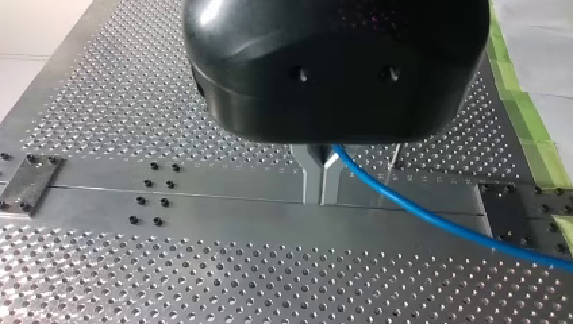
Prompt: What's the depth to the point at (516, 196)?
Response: 55.4 centimeters

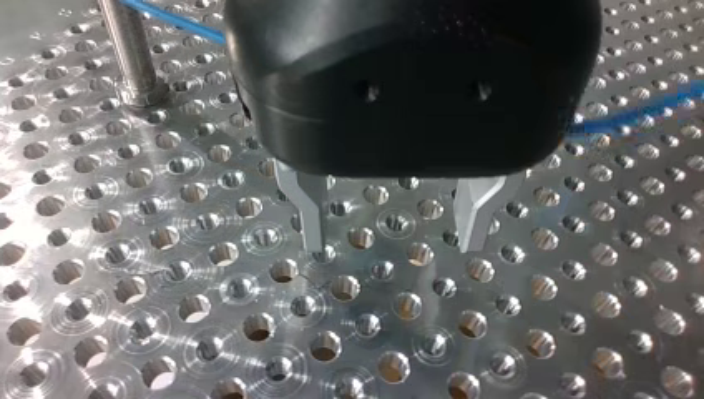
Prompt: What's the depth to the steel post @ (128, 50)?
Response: 18.2 centimeters

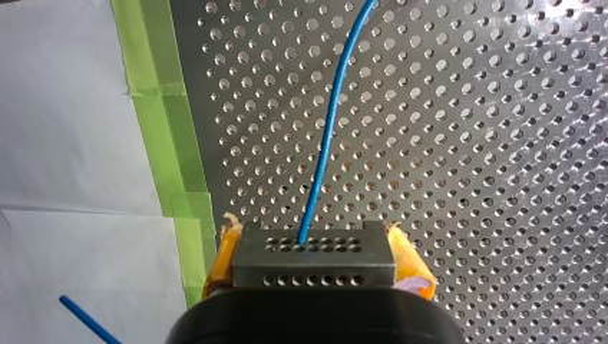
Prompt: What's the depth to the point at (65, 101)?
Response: 39.5 centimeters

